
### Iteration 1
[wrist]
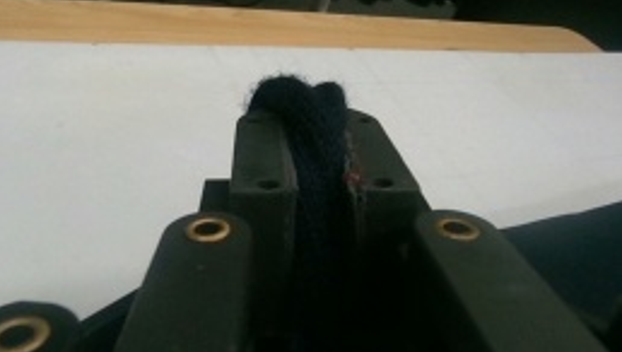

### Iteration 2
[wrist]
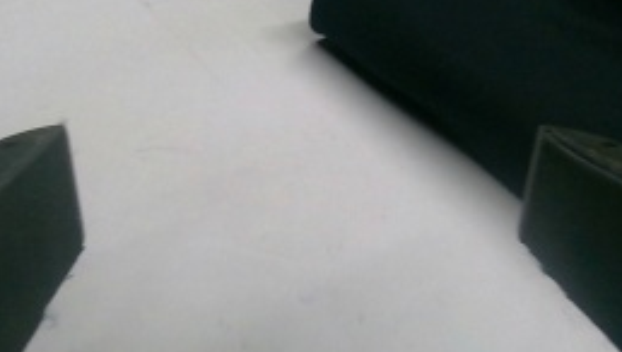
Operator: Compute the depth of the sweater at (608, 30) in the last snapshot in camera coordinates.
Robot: 0.295 metres
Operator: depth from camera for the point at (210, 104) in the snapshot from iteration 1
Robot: 0.315 metres
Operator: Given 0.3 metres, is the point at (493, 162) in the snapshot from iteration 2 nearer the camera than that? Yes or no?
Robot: yes
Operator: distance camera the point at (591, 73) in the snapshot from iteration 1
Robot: 0.542 metres
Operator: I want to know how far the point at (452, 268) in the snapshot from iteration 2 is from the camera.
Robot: 0.174 metres
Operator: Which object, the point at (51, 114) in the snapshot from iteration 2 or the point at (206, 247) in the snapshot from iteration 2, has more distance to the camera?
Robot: the point at (51, 114) in the snapshot from iteration 2
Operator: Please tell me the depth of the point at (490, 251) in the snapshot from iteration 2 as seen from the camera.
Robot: 0.183 metres
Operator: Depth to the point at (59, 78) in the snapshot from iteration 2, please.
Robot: 0.202 metres
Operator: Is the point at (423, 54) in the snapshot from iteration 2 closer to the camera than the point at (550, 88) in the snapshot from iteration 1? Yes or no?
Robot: yes
